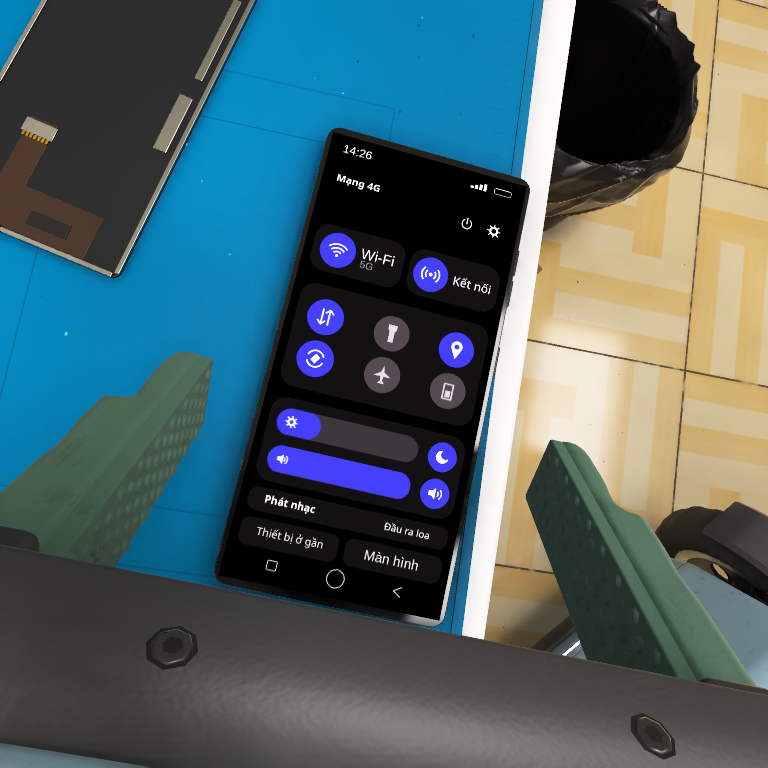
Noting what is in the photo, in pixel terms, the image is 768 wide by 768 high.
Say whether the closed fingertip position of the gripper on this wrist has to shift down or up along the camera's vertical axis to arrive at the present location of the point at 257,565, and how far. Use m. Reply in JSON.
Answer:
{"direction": "down", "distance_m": 0.046}

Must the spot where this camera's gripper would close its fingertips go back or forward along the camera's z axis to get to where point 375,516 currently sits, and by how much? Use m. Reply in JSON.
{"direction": "forward", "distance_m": 0.035}

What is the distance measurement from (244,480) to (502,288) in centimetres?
11.2

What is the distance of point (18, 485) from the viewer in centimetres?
8.6

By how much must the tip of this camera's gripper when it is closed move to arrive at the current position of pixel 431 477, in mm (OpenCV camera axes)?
(18, 19, 39)

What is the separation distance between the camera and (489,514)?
0.673 feet

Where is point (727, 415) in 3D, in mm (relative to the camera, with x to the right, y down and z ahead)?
(637, 58, 1045)

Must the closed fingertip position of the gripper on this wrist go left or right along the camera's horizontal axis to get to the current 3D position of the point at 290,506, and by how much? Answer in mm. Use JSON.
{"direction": "left", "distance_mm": 29}

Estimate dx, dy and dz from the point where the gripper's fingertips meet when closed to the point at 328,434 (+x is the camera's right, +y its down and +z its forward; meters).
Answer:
(-0.017, 0.004, 0.037)

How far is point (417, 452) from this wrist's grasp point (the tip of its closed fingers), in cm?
4.3

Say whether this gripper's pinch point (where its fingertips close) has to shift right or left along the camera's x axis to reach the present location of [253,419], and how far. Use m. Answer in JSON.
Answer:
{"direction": "left", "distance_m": 0.042}

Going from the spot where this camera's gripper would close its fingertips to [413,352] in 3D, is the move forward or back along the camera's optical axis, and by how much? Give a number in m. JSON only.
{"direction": "forward", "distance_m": 0.044}

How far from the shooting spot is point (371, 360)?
194 mm

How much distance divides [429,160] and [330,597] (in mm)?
156

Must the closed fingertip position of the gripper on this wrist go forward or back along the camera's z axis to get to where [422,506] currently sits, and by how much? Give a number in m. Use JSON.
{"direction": "forward", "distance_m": 0.038}

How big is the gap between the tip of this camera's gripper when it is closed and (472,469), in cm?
5.5

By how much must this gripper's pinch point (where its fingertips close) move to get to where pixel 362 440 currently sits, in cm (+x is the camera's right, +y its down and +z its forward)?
(-0.6, 0.6, 3.8)

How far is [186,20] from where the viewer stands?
0.681 feet

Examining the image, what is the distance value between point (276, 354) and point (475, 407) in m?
0.07

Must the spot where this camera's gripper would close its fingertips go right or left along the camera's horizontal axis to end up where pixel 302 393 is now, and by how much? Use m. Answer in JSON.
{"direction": "left", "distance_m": 0.026}
